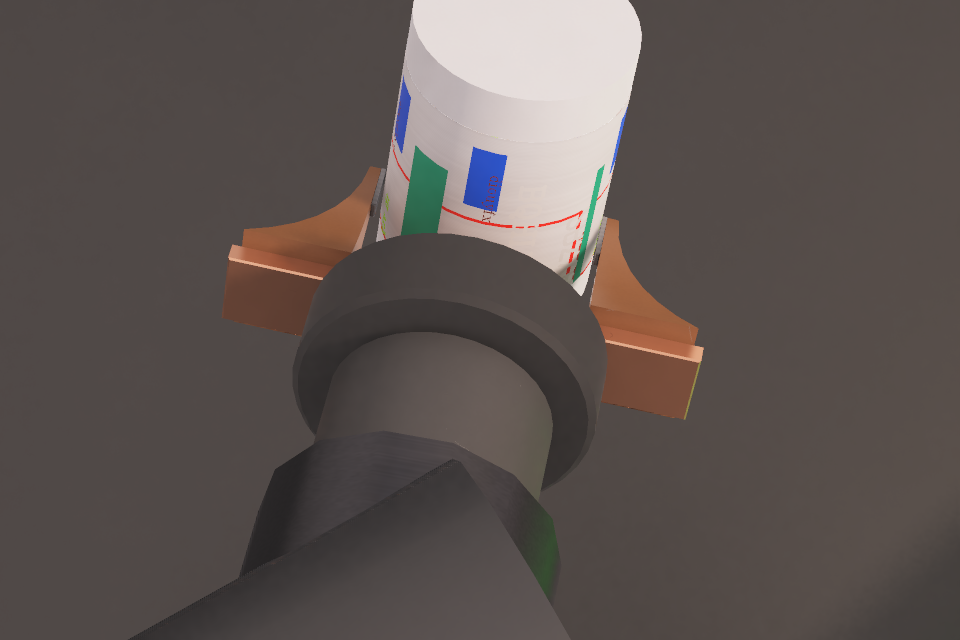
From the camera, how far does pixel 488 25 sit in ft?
2.764

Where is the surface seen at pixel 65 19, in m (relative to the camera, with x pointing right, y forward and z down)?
(-0.163, 1.232, -0.118)

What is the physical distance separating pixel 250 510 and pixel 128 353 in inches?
3.06

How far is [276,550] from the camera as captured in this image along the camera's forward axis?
758 mm

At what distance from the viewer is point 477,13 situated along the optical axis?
84.5 centimetres

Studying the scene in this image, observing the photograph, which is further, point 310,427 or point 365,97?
point 365,97

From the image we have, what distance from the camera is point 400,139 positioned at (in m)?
0.863

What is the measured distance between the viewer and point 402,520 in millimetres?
730

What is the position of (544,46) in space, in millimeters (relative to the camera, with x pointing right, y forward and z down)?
(17, 840, -73)

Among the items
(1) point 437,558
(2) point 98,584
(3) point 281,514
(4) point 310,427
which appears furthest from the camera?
(2) point 98,584

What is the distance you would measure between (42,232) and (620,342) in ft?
1.404

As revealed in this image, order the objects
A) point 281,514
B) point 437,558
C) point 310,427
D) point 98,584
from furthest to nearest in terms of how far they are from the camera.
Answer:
1. point 98,584
2. point 310,427
3. point 281,514
4. point 437,558

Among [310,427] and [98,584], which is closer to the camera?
[310,427]

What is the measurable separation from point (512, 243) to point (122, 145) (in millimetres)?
390

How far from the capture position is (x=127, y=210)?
121.4 centimetres

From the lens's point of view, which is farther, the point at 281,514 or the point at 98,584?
the point at 98,584

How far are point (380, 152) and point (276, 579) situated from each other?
0.502 metres

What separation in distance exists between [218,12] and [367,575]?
1.801ft

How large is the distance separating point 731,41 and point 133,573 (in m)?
0.310

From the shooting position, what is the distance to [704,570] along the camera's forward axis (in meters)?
1.180

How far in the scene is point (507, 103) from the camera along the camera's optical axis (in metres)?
0.825

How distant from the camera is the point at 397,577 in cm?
71.6

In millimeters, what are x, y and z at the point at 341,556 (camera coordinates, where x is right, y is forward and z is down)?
(-32, 728, 55)
